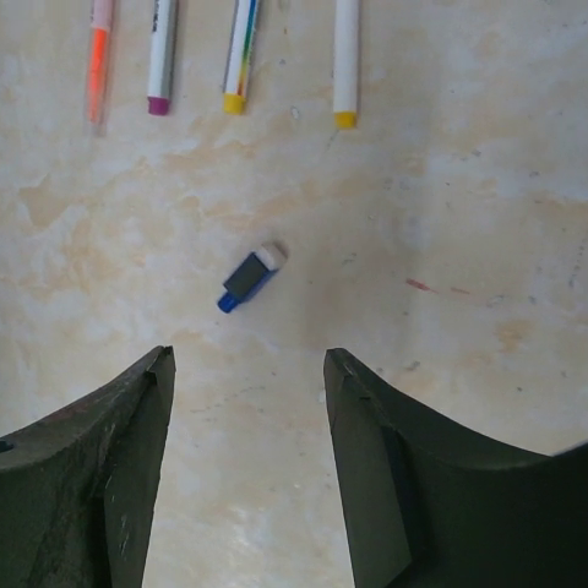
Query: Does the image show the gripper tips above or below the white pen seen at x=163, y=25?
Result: Below.
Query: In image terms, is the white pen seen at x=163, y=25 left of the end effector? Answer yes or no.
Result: Yes.
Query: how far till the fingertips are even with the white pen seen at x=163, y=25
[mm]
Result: 161 mm forward.
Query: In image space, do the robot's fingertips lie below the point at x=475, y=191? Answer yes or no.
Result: Yes.
